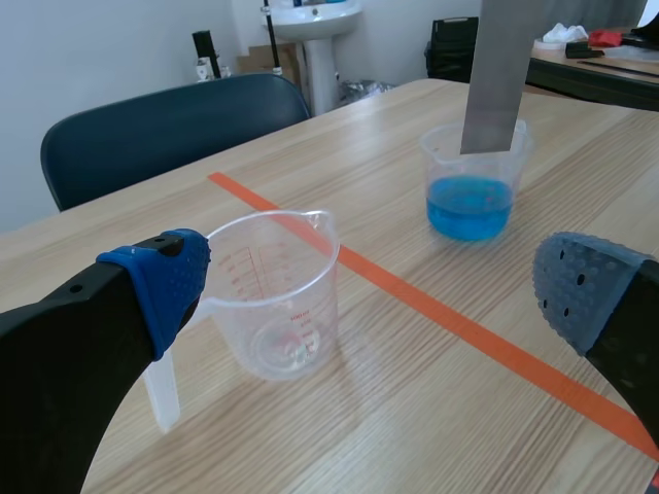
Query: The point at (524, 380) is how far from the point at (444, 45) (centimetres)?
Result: 244.7
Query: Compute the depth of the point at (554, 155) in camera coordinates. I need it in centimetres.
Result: 50.7
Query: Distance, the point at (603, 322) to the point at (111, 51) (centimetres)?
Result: 214.6
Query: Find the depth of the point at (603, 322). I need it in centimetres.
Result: 8.3
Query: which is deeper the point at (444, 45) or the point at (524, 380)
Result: point at (444, 45)
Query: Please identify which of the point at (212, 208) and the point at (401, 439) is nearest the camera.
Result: point at (401, 439)
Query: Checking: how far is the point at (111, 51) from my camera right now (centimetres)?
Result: 174.5
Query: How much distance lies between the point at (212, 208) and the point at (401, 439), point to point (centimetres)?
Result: 34.6
